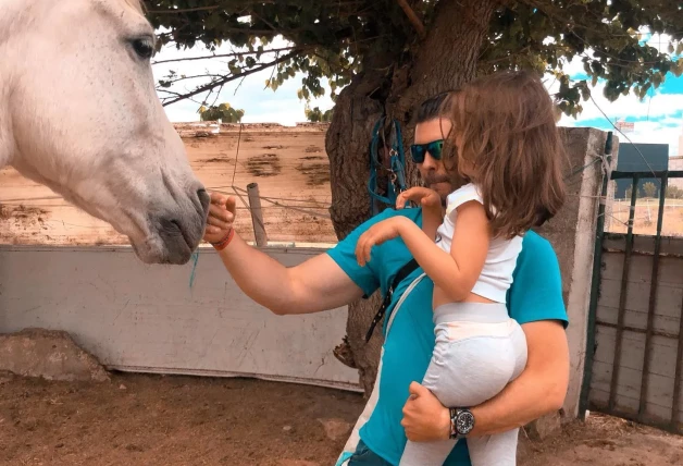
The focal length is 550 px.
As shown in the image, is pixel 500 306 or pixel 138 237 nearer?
pixel 500 306

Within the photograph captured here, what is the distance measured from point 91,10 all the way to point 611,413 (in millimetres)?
4273

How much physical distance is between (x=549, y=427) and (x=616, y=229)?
1.70 m

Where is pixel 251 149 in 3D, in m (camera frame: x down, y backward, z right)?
(-0.76, -4.99, -0.82)

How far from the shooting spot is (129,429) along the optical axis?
410 cm

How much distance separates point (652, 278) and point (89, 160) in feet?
12.5

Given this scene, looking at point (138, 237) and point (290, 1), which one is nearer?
point (138, 237)

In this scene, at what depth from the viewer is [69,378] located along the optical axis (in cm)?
498

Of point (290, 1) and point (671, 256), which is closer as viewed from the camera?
point (290, 1)

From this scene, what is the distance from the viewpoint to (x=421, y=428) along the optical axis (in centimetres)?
113

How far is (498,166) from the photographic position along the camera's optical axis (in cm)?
114

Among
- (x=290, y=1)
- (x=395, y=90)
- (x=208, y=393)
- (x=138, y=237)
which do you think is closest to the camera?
(x=138, y=237)

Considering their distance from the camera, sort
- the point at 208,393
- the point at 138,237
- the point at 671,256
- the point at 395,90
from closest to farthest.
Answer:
the point at 138,237
the point at 395,90
the point at 671,256
the point at 208,393

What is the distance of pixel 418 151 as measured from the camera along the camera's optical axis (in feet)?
4.67

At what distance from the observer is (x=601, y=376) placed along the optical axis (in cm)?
418

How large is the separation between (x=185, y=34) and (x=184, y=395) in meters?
2.99

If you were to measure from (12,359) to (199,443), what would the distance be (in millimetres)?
2372

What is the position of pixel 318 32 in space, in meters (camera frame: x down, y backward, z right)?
(-1.13, -3.09, -0.13)

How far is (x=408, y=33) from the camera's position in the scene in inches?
127

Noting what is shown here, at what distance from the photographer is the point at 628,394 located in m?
4.07

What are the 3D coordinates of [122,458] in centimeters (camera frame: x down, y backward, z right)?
(151, -366, -146)

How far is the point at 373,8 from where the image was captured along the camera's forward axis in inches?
130

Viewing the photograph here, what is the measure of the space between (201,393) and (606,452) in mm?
3200
